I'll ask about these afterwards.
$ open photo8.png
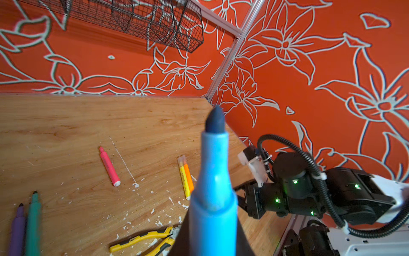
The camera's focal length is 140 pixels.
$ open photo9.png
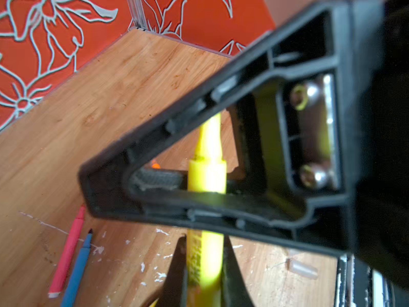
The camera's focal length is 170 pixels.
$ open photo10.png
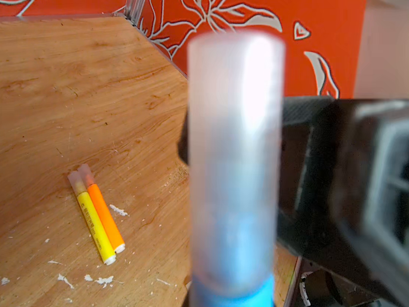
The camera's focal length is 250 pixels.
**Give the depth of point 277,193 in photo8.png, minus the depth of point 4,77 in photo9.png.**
-6.9 centimeters

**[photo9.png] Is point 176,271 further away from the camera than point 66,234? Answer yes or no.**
no

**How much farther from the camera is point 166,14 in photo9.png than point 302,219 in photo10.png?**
48.2 centimeters

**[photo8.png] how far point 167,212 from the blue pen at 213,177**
about 39.1 centimeters

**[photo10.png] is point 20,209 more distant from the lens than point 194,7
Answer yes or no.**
no

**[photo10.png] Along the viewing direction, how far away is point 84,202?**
about 36.3 centimeters

